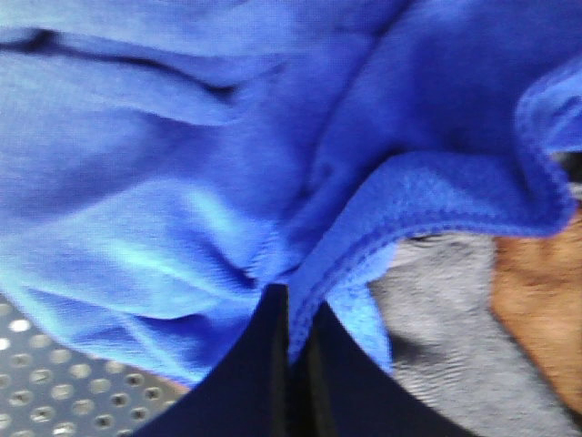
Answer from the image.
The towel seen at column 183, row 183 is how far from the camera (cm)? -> 13.9 cm
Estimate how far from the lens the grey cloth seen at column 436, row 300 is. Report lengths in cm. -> 15.9 cm
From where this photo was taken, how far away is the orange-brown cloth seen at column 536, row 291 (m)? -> 0.158 m
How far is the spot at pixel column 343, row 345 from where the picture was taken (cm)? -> 8.6 cm
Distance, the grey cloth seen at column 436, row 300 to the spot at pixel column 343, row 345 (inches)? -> 3.4 in
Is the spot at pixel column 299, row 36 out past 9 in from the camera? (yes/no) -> No
